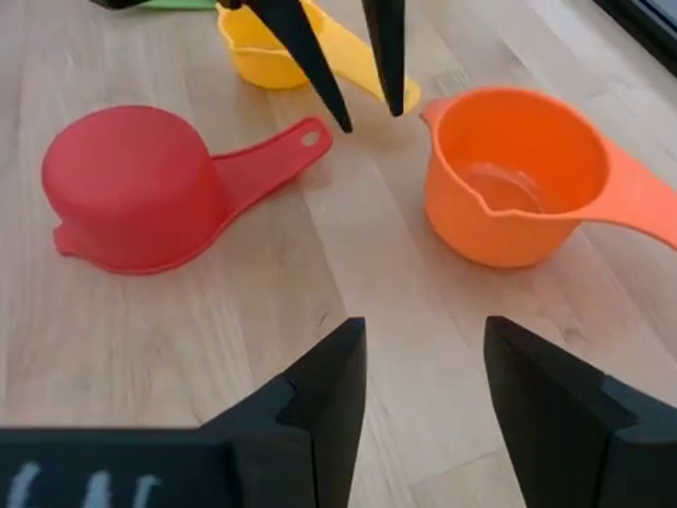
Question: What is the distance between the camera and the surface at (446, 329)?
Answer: 20.8 centimetres.

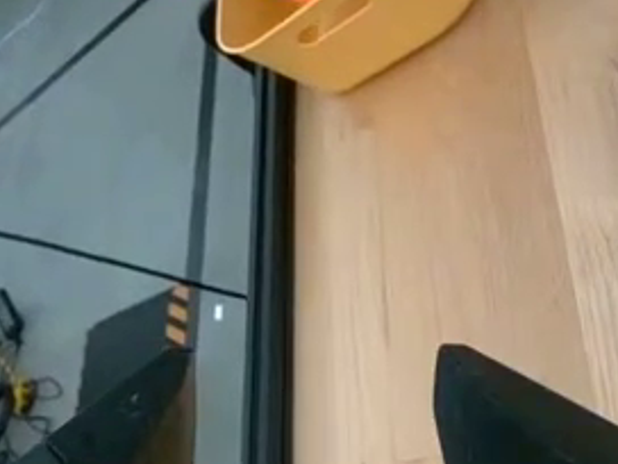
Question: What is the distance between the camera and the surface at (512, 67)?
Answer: 37.8 centimetres.

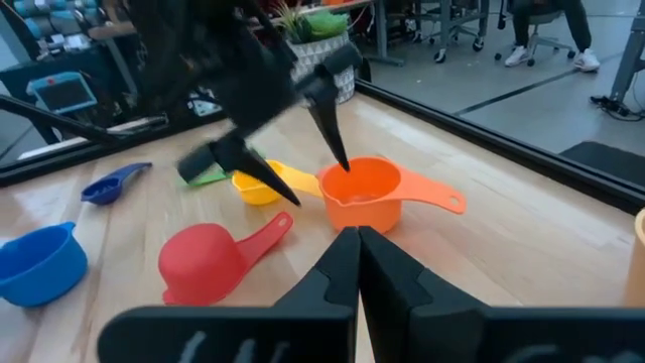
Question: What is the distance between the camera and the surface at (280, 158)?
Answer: 50.5 centimetres.

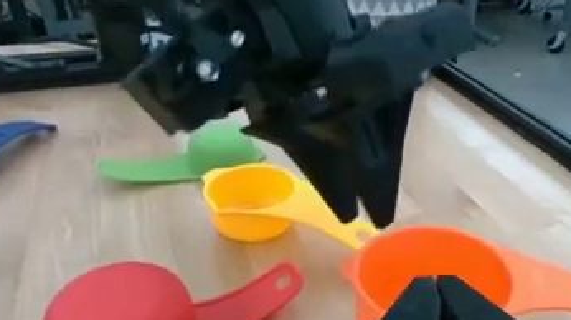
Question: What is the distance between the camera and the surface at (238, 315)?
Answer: 31.2 centimetres.

